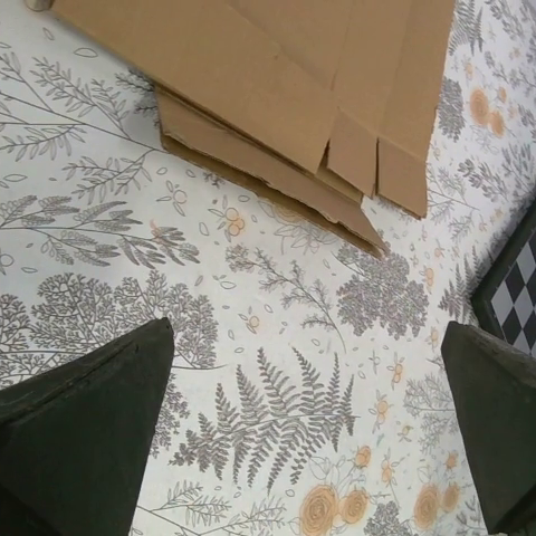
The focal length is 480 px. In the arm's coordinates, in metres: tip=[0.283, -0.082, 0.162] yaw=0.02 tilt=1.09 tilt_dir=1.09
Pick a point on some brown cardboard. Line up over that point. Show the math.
Brown cardboard: pixel (197, 136)
Going straight down, the gripper lands at: (123, 311)
Offset right in the picture ~ 0.025 m
Offset up in the picture ~ 0.094 m
Picture right, in the arm's axes = (cos(yaw), sin(yaw)) = (cos(0.02), sin(0.02)) = (1.000, 0.020)
Picture up, in the arm's axes = (-sin(yaw), cos(yaw)) = (-0.020, 1.000)
Move = offset right * picture right + offset up * picture up = 0.025 * (1.000, 0.020) + 0.094 * (-0.020, 1.000) = (0.023, 0.095) m
New position = tip + move = (0.283, -0.082) + (0.023, 0.095) = (0.306, 0.013) m
Distance to move = sqrt(0.023**2 + 0.095**2) = 0.098 m
Lined up to begin with (within 0.02 m)? 0.098 >= 0.02, so no
